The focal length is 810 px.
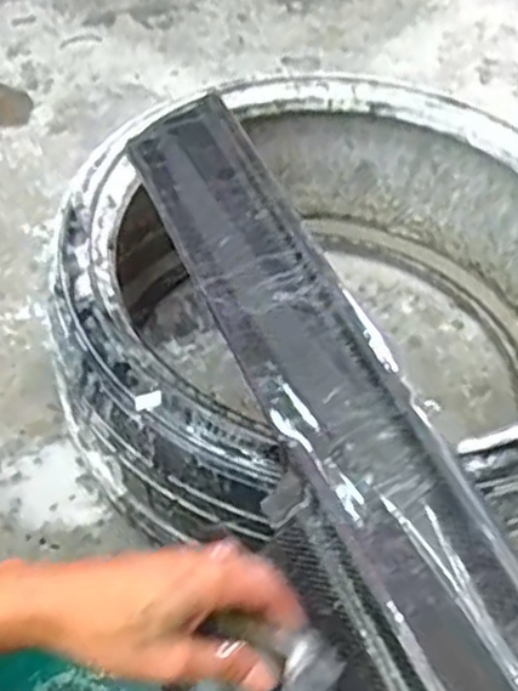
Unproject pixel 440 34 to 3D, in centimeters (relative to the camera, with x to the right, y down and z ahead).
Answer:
(32.5, -54.8, 160.4)

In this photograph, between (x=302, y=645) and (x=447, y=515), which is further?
(x=447, y=515)

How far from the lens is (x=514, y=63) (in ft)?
5.177

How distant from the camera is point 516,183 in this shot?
1.075m

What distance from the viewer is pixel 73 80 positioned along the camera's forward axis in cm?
143.3

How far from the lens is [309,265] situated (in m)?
0.717

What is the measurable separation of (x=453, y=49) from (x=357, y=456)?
3.809 ft

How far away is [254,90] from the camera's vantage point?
101.2cm

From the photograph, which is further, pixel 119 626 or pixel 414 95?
pixel 414 95

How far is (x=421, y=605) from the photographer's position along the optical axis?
1.766 ft

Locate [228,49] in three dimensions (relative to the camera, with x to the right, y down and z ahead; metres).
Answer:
(-0.058, -0.511, 1.539)

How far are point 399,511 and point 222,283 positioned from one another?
0.856 ft

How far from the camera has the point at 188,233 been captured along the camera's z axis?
76.2 centimetres

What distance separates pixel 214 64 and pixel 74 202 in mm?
735

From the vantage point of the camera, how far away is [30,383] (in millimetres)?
1016

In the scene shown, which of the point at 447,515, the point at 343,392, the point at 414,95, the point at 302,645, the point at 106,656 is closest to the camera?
the point at 106,656

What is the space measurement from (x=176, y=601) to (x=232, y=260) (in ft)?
1.312

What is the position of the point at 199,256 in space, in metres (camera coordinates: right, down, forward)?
(-0.055, -0.076, 0.746)

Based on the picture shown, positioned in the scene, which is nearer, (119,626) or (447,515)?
(119,626)

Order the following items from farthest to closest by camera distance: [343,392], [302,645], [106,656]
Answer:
[343,392] > [302,645] > [106,656]

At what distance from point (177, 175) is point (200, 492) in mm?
307

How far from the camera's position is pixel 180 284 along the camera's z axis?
1125 millimetres

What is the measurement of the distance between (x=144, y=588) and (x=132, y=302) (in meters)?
0.736
